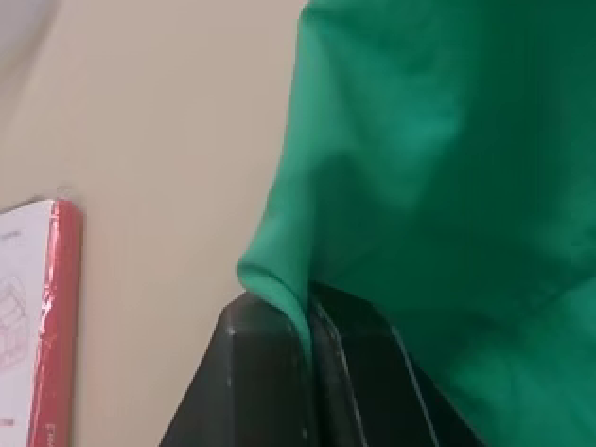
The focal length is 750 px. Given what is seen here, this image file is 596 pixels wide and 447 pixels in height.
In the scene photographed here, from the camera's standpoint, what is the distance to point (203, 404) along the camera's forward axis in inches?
2.64

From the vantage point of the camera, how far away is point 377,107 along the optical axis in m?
0.092

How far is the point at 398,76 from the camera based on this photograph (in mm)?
93

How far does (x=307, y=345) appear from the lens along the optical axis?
75 millimetres

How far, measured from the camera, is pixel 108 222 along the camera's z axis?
0.343m

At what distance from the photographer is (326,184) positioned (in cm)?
8.7

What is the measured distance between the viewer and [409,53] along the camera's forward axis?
0.093 metres

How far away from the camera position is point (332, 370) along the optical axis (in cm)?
7.1

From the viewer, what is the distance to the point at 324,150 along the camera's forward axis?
0.282 feet

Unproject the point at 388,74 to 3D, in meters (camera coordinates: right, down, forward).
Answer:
(0.011, -0.018, 0.093)
